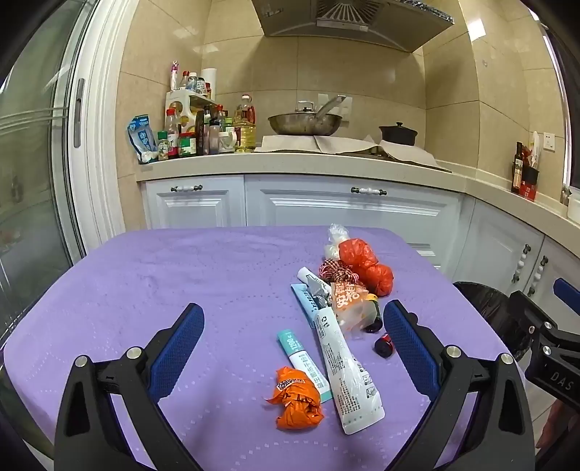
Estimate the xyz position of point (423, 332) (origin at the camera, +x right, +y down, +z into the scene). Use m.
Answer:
(0.055, 0.037, 0.076)

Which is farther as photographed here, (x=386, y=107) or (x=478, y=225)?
(x=386, y=107)

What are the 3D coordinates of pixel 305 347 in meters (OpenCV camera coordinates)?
(0.013, 0.114, 0.223)

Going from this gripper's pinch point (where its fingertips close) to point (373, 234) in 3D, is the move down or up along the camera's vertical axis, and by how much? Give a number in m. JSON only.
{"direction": "up", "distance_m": 0.057}

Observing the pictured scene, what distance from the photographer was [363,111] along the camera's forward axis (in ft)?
3.424

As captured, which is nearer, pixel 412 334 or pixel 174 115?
pixel 412 334

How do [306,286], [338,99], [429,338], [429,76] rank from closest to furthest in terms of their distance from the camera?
[429,338]
[306,286]
[338,99]
[429,76]

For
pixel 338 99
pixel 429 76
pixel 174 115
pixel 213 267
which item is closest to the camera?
pixel 213 267

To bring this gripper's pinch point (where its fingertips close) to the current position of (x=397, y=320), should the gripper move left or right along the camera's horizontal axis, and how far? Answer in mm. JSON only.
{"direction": "right", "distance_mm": 50}

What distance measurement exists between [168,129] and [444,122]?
1.297 meters

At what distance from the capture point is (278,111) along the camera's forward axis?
1.063m

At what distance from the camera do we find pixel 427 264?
1.282ft

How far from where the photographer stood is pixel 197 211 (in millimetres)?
712

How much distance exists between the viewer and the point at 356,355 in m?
0.210

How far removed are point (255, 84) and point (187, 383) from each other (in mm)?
1321

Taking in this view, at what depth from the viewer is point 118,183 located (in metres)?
0.558

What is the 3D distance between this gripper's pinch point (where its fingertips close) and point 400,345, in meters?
0.068

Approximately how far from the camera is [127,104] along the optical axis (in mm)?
497

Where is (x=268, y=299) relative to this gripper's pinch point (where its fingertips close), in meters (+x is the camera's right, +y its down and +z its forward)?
(-0.034, 0.042, 0.166)

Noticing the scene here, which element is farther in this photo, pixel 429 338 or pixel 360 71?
pixel 360 71

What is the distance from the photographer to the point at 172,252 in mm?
409

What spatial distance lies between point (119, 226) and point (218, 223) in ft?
1.183

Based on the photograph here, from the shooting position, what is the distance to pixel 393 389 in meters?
0.166

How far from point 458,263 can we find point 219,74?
1.546 metres

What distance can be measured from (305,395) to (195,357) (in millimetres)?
129

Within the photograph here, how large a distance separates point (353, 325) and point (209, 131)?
78.1 cm

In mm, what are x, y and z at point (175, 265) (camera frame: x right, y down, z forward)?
(-214, 41, 362)
